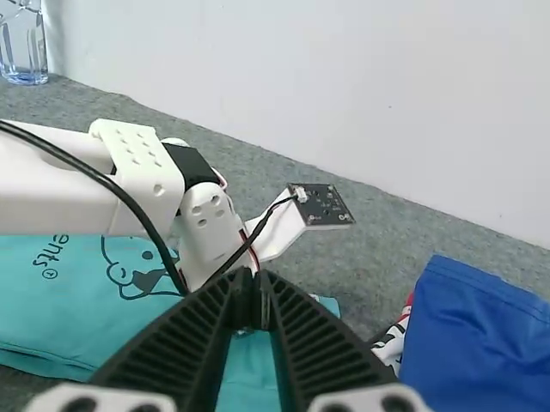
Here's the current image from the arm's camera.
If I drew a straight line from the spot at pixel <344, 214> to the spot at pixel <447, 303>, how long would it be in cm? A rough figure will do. 15 cm.
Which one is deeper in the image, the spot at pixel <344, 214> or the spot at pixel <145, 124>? The spot at pixel <145, 124>.
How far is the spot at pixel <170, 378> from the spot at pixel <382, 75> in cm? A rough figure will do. 50 cm.
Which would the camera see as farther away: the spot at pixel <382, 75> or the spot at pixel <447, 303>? The spot at pixel <382, 75>.
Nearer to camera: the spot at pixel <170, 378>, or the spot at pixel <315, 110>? The spot at pixel <170, 378>.
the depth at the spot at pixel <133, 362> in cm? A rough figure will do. 8 cm.
